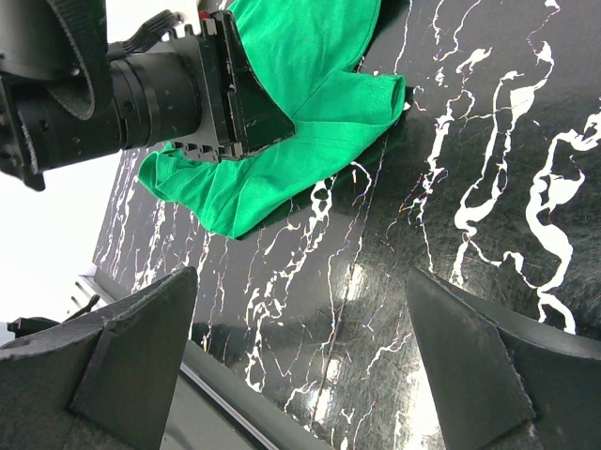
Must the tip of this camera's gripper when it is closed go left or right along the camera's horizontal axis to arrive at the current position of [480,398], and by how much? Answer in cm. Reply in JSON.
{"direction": "right", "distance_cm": 4.5}

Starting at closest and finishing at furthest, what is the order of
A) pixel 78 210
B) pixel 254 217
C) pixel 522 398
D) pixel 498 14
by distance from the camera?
pixel 522 398 → pixel 498 14 → pixel 254 217 → pixel 78 210

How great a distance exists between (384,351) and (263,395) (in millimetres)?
128

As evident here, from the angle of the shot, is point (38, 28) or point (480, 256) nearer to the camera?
point (38, 28)

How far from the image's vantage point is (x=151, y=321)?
107 mm

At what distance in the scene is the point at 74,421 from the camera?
0.235 ft

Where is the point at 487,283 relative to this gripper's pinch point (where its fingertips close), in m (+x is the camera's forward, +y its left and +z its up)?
(0.062, -0.108, -0.012)

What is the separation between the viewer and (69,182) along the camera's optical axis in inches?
26.80

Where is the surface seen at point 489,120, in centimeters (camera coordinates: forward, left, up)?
(23.0, -11.7, 6.8)

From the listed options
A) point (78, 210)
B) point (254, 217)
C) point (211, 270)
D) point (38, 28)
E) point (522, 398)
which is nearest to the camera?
point (522, 398)

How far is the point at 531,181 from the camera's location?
207 mm

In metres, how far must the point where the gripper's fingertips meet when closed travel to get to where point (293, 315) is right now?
0.170

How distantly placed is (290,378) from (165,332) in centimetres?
20.4

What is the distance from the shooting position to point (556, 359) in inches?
2.45

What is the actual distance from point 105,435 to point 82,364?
21mm

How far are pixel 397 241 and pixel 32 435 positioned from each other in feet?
0.741

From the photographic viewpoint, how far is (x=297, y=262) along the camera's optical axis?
0.320 m

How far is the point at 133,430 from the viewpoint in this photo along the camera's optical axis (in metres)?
0.096

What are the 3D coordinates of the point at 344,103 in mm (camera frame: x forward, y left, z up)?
(307, -33, 105)

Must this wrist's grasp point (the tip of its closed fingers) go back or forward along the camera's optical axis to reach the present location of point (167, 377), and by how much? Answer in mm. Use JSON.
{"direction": "back", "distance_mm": 30}

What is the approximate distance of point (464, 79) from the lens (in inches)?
9.75

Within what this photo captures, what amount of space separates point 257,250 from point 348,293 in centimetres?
11.8

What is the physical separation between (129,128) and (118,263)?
43.8cm

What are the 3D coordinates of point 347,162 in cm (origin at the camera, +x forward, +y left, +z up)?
(29.6, -3.5, 5.3)

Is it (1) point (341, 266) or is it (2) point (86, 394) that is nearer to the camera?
(2) point (86, 394)

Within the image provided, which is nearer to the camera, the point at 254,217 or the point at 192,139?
the point at 192,139

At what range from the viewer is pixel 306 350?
0.293 metres
